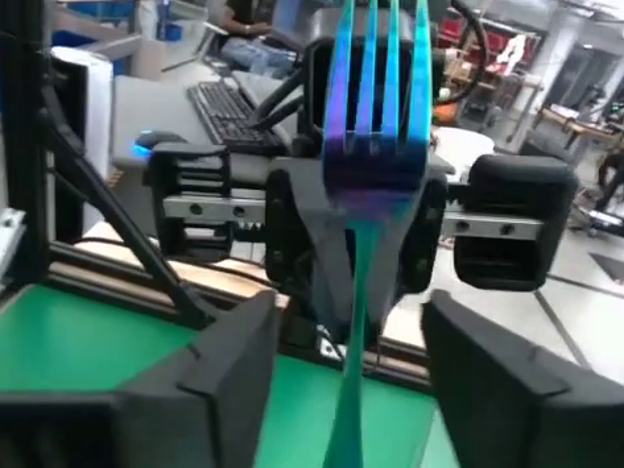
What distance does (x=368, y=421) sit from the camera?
1.690ft

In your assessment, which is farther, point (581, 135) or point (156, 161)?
point (581, 135)

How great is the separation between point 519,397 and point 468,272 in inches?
5.74

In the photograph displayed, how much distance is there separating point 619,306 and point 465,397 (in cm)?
353.3

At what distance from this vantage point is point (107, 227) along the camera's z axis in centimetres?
68.6

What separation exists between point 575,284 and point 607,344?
0.664 m

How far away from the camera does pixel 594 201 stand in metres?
4.140

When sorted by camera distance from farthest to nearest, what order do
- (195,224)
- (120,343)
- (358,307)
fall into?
(120,343) > (195,224) > (358,307)

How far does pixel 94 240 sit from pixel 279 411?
0.381m

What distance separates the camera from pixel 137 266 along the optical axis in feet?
2.000

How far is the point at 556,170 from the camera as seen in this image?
18.2 cm

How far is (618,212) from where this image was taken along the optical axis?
404.2 cm

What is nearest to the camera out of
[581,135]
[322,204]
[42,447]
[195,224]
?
[42,447]

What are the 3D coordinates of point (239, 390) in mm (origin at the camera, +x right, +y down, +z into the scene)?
(-12, 26, 72)

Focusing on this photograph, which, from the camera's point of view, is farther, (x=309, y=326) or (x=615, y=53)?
(x=615, y=53)

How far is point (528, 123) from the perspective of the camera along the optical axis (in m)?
4.917

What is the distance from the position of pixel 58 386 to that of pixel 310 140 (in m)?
0.410

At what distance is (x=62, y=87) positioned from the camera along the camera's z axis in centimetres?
121.5

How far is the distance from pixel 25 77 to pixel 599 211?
463.3 centimetres

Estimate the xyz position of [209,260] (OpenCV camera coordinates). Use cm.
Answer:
(-5.0, 1.3, 20.8)

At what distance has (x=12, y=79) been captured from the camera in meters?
0.425

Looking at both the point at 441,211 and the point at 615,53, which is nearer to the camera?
the point at 441,211

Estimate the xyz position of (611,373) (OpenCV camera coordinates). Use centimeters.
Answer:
(155.4, 72.7, 220.2)
